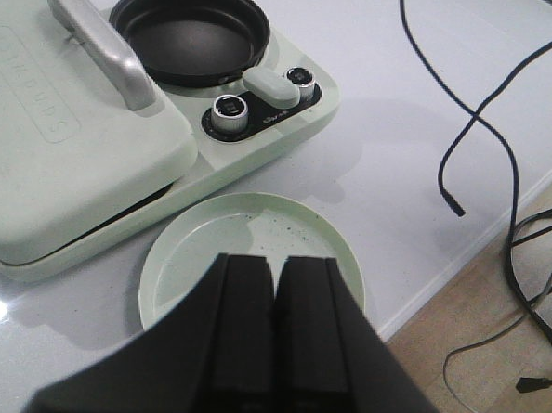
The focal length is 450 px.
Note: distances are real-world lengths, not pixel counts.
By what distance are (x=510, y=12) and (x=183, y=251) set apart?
25.41 inches

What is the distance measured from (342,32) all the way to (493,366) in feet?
2.67

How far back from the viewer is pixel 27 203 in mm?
309

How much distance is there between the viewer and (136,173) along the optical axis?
33.3 centimetres

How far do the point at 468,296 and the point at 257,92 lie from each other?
2.769 feet

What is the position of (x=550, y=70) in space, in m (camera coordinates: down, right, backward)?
(-0.190, 0.384, -0.633)

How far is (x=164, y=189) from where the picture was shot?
0.37m

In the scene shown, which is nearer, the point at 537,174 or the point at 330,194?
the point at 330,194

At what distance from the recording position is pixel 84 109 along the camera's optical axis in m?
0.35

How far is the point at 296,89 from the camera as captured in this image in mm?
406

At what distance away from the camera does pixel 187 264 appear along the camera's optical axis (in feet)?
1.31

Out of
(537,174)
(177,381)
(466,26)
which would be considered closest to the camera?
(177,381)

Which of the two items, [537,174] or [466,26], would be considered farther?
[466,26]

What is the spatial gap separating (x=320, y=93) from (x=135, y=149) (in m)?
0.21

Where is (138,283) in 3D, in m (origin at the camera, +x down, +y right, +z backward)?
(0.065, -0.116, -0.391)

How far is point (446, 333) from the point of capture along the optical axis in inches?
40.45

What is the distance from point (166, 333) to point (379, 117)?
19.78 inches

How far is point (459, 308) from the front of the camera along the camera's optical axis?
1.05m

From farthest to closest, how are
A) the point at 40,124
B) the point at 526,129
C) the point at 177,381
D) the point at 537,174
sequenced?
the point at 526,129
the point at 537,174
the point at 40,124
the point at 177,381

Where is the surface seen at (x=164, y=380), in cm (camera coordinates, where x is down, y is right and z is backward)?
(2.4, -1.5, -6.5)

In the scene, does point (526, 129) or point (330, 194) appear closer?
point (330, 194)

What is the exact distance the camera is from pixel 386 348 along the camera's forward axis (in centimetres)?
7.9

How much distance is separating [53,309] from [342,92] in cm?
39.1
